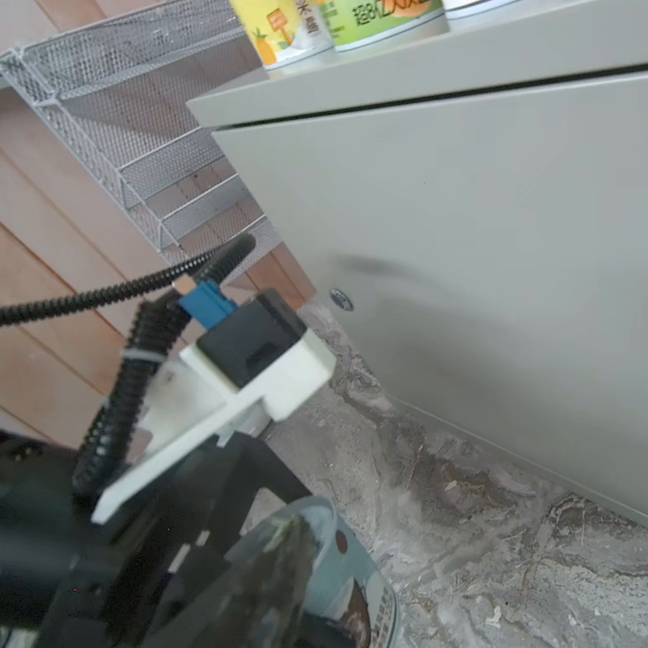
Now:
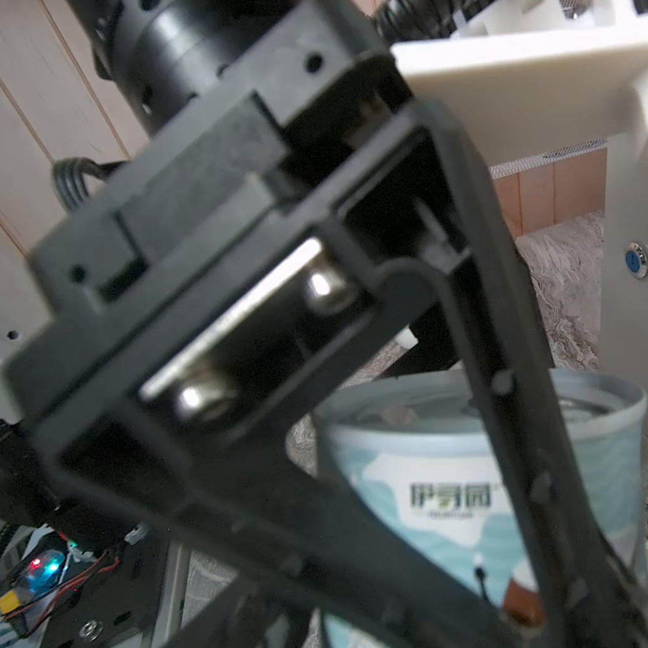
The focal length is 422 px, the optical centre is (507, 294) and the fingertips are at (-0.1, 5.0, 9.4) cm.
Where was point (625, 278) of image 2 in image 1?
[344, 313]
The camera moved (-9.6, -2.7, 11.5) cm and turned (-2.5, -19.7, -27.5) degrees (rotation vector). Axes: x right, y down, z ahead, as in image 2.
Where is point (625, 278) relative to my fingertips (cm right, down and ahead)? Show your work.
Match in image 1: (344, 313)
Lens distortion: small
With the camera's turn undone = (344, 313) rotated by (2.5, 19.7, 27.5) degrees = (504, 255)
Shift in x = 504 - 625 = -121 px
Pixels from centre = 504 - 507 = -3 px
Depth = (focal length × move right - pixels from centre × move ahead) / shift = (422 × (-9.6) - (-3) × 11.5) / (-121) = (-4051.2 - (-34.5)) / (-121) = -4016.7 / (-121) = 33.2 cm
Right of the camera ≈ 9.3 cm
Down from the camera ≈ -1.1 cm
From the fingertips = (right, down, depth) - fingertips = (9.3, -1.1, 33.2) - (-0.1, 5.0, 9.4) = (9.4, -6.1, 23.8) cm
If I closed now, would that point be between the fingertips? no
